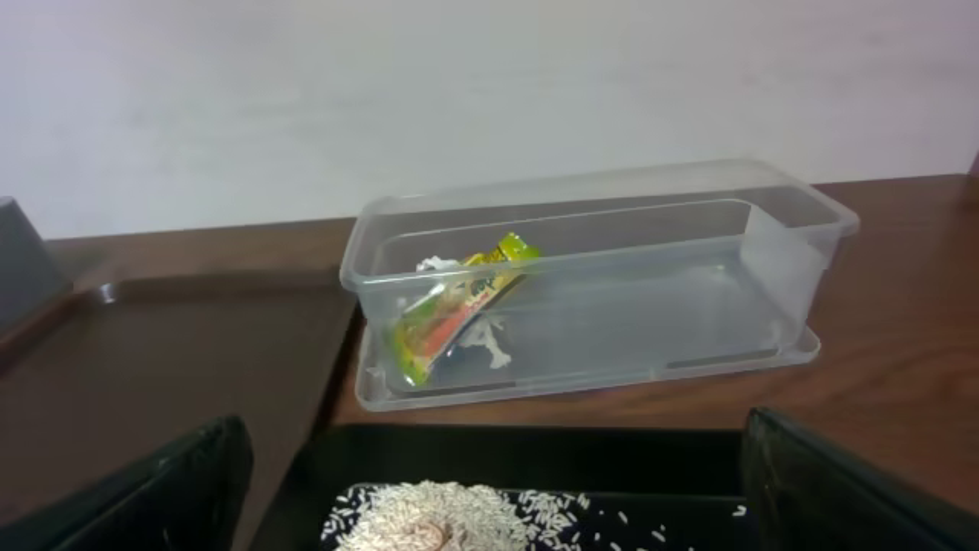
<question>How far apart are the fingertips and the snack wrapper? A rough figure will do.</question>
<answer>24 cm</answer>
